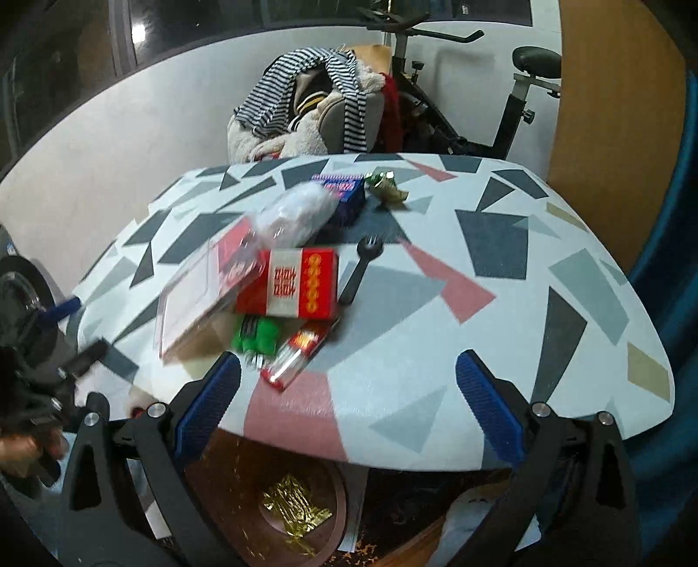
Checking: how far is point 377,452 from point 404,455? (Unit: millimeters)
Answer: 19 millimeters
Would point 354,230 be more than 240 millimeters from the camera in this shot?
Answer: Yes
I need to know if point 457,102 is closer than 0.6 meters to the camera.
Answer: No
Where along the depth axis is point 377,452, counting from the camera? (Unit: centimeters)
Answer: 15.9 centimeters
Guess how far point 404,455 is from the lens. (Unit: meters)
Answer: 0.154 meters
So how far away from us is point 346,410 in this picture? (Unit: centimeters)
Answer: 18.0 centimeters
